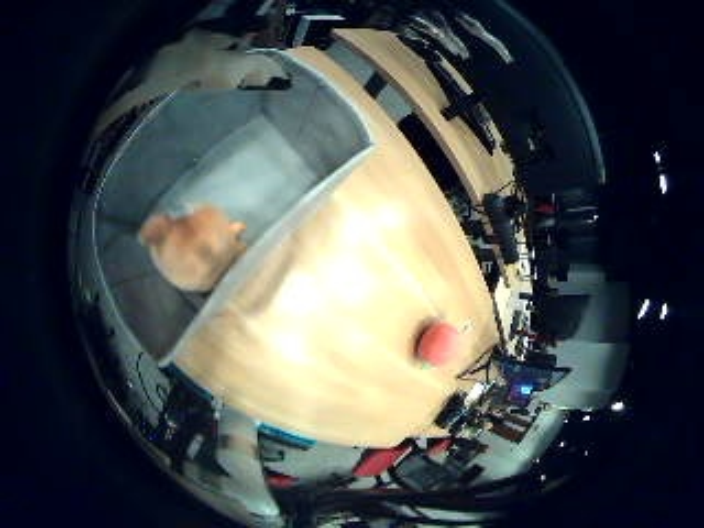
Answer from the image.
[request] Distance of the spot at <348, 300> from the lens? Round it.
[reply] Approx. 0.32 m
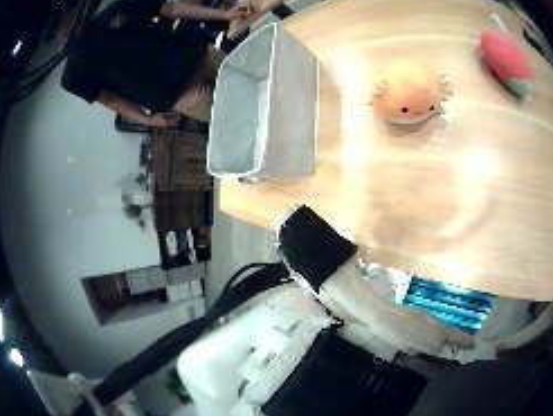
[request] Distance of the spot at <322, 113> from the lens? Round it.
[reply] Approx. 0.36 m
